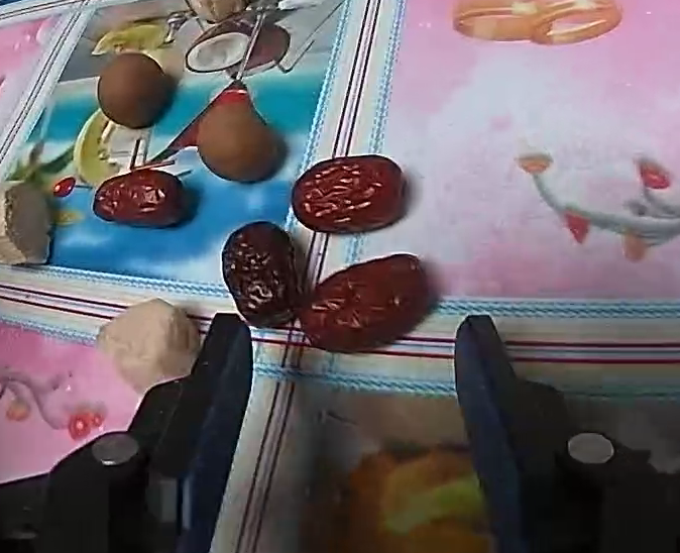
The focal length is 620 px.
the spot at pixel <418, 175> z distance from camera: 16.2 cm
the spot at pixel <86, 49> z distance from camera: 23.3 cm
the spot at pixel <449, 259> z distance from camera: 14.9 cm
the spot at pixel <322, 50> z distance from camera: 19.3 cm
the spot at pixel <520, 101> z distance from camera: 16.3 cm
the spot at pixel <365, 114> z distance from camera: 17.6 cm
